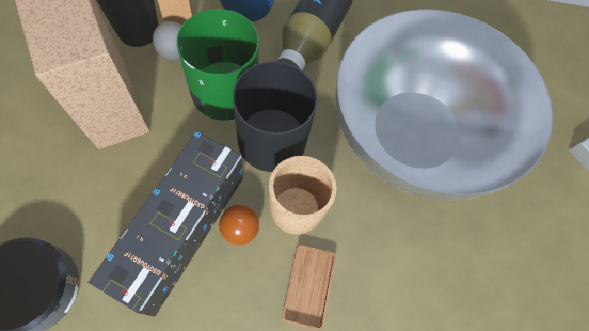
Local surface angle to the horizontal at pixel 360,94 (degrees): 35°
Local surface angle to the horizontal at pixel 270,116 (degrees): 0°
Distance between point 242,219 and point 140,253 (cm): 9.5 centimetres
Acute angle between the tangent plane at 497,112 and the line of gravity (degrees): 48°
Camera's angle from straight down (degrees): 25°
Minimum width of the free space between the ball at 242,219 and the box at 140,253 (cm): 0.7 centimetres
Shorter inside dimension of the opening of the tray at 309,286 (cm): 3.6 centimetres
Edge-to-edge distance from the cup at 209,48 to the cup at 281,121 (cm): 0.6 centimetres
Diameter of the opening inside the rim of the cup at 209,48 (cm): 7.7 centimetres
